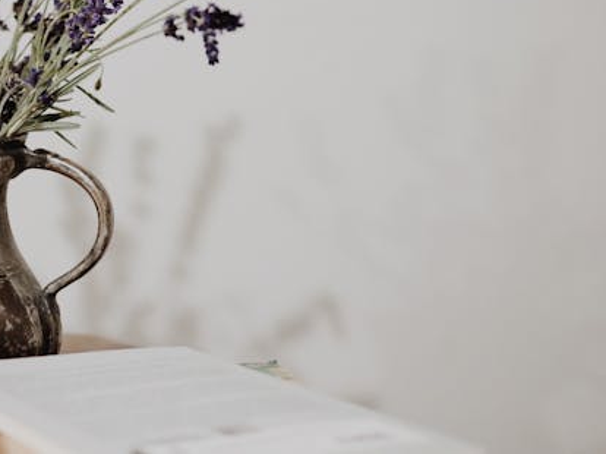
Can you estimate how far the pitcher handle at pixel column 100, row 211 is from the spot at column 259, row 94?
Approx. 0.45 meters.
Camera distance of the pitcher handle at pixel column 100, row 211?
Approx. 0.90 meters.
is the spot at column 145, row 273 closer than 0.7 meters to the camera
Nope.
